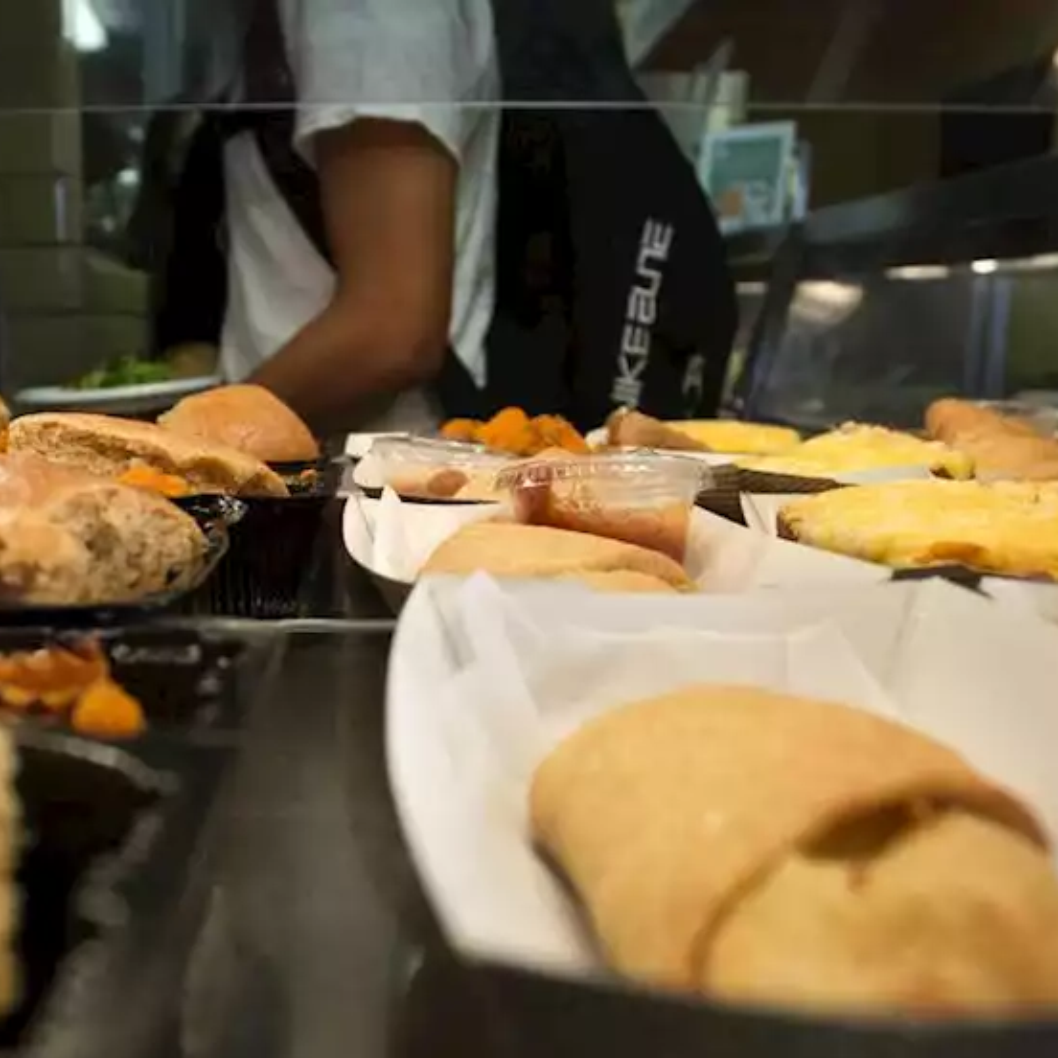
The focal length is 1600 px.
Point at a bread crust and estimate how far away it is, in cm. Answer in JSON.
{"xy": [22, 535], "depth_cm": 42.9}
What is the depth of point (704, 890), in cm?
26.8
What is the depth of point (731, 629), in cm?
38.1
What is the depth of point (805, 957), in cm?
25.6
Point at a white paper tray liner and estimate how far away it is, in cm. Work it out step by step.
Location: (708, 545)
Edges: (344, 526), (888, 570)
Size in pixels = sqrt((888 - 344)**2 + (570 - 526)**2) = 546 px
Real size ~ 17.9 cm
Distance from the camera = focal length * real size / size in pixels = 1600 * 17.9 / 546 = 52.5 cm
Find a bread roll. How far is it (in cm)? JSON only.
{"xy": [809, 861], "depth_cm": 27.0}
